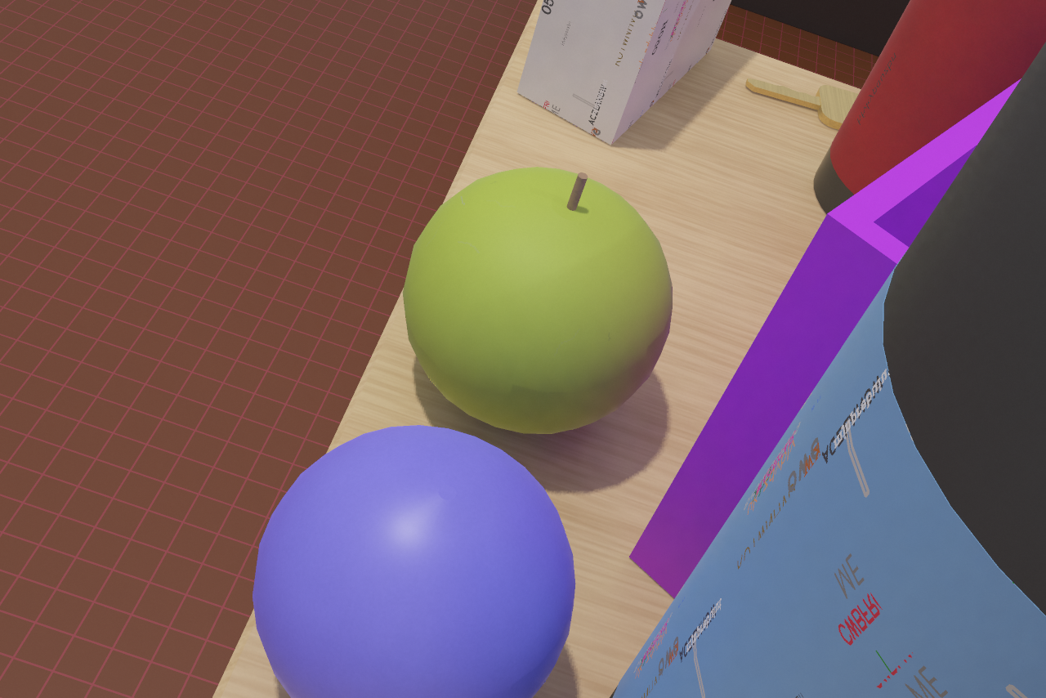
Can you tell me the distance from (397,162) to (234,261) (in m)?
0.379

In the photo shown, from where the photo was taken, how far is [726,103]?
46.2 cm

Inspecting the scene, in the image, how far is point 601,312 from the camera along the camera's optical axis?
272 mm

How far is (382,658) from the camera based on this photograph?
0.665ft

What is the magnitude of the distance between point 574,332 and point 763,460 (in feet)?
0.179

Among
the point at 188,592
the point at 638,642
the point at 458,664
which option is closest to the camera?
the point at 458,664

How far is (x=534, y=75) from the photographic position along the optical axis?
0.419 meters

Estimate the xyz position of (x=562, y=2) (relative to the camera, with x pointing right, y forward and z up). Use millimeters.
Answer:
(14, 396, 123)

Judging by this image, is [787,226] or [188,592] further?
[188,592]

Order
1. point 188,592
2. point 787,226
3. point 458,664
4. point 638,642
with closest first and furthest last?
point 458,664 → point 638,642 → point 787,226 → point 188,592

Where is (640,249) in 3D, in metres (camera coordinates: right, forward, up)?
(0.030, 0.283, 0.025)

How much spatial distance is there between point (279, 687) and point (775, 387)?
127 millimetres

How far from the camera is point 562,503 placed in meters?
0.302

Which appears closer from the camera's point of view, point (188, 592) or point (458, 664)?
point (458, 664)

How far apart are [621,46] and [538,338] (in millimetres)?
165

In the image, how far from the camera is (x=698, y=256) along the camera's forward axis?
389 mm

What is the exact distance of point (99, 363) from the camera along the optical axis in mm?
1469

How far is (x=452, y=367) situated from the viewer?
281 mm

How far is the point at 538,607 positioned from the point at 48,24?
6.521 feet

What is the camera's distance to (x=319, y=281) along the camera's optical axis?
1.668m

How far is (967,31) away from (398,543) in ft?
0.861

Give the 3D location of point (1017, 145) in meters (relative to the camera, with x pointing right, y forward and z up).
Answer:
(0.050, 0.112, 0.020)

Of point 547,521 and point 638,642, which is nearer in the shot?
point 547,521
